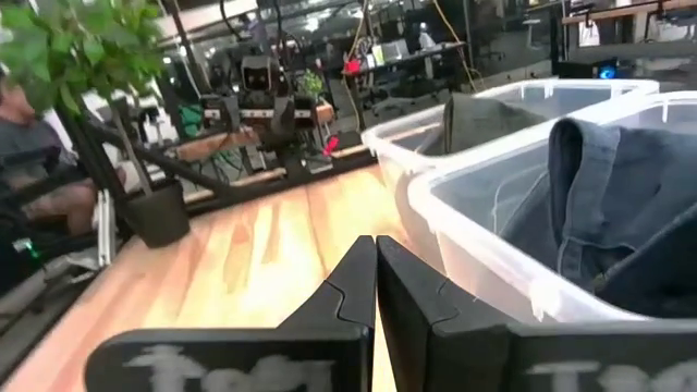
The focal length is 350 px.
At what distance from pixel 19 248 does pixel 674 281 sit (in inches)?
40.04

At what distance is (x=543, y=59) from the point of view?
14.797 ft

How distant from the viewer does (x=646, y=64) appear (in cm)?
286.0

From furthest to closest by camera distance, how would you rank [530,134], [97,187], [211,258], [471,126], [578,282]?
[97,187] → [211,258] → [471,126] → [530,134] → [578,282]

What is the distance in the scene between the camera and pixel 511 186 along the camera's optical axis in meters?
0.304

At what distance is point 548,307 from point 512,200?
0.186m

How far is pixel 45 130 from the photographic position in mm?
2021

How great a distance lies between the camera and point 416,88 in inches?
181.68

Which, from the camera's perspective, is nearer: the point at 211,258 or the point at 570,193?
the point at 570,193

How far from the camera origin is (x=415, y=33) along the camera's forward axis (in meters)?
4.350

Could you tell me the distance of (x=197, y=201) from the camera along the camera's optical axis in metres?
0.775

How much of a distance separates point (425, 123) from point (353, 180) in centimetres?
27.4

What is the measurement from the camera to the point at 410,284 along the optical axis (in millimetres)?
73

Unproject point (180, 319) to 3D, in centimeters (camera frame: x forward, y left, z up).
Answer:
(42.3, 20.3, -15.1)

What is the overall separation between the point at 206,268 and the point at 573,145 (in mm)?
487

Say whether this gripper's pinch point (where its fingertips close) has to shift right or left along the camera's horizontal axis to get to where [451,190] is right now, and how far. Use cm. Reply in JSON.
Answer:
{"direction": "right", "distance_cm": 7.3}

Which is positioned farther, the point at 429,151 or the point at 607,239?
the point at 429,151

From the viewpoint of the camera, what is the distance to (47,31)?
17.57 inches

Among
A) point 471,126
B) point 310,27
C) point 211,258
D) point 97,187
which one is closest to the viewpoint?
point 471,126

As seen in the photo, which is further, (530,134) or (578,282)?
(530,134)

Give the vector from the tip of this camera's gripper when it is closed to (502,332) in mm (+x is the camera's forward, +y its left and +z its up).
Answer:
(-70, -7, 3)

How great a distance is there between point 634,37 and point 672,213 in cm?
369.4

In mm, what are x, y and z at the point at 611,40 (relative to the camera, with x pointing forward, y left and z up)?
(3085, -2327, 1362)

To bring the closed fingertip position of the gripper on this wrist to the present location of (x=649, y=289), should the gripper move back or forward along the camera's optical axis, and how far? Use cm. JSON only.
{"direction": "forward", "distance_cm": 10.1}

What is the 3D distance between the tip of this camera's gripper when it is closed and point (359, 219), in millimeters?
445

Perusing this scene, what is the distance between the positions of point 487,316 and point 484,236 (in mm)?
122

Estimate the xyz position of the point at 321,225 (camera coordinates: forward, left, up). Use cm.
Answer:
(56.5, 4.3, -5.0)
